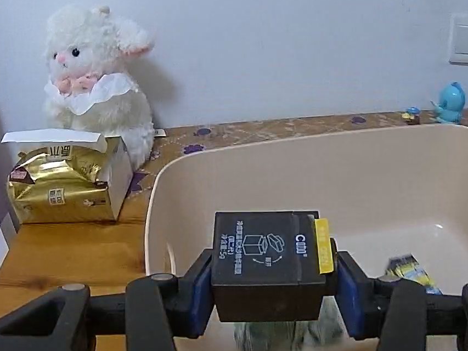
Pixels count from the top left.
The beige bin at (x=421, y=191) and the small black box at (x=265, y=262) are 30.5 centimeters apart.
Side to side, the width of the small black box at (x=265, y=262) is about 3.5 centimeters.
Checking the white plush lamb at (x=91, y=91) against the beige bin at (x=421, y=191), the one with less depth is the beige bin.
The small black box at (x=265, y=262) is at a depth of 13.1 centimeters.
